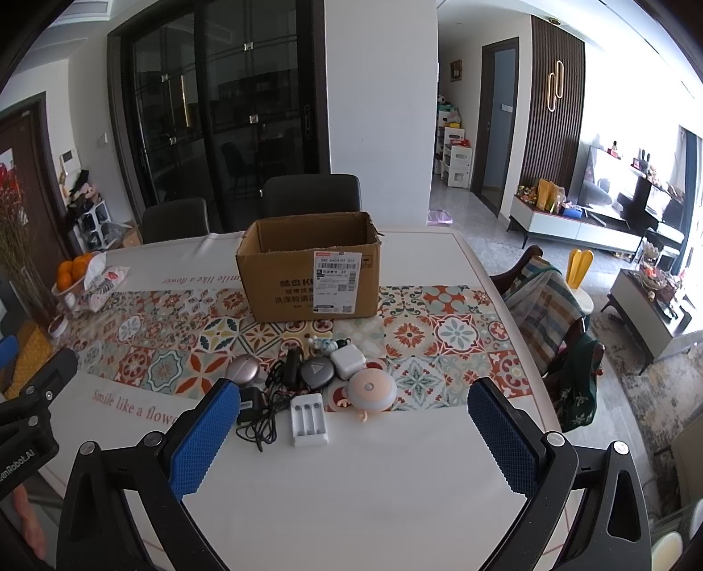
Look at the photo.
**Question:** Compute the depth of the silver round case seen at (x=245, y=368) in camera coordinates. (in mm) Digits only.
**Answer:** 396

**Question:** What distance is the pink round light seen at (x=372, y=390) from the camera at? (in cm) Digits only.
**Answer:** 35.8

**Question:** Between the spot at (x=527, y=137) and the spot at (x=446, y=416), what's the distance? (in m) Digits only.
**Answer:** 2.657

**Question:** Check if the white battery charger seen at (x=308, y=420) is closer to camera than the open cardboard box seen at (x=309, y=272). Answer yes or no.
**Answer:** yes

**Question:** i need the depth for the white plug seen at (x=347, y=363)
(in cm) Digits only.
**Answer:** 40.0

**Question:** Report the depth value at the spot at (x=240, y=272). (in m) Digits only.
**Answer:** 0.432

